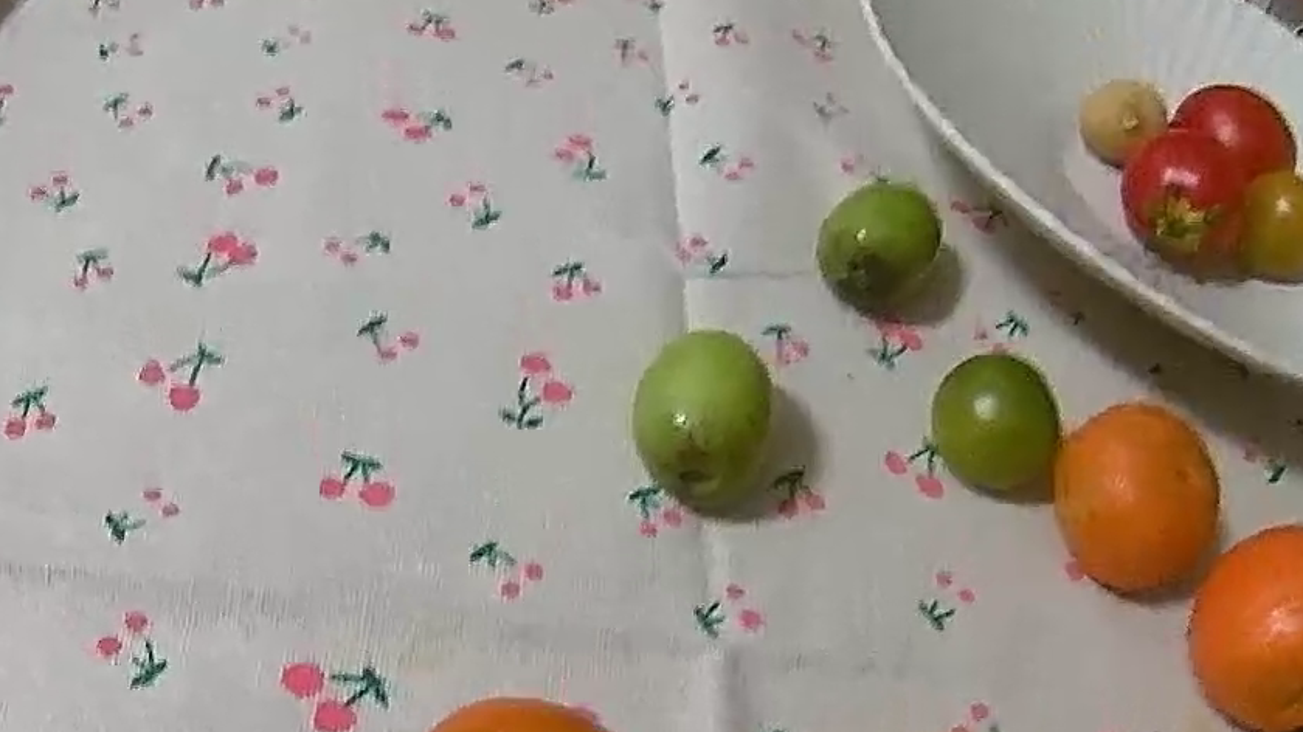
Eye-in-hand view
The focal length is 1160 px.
Operator: Would the green fruit @ (701, 417) go between two walls 5 centimetres apart?
(A) No (B) Yes
Robot: (B)
Operator: Does the green fruit @ (701, 417) or the white plate sit farther from the camera?
(A) the green fruit (B) the white plate
Robot: (B)
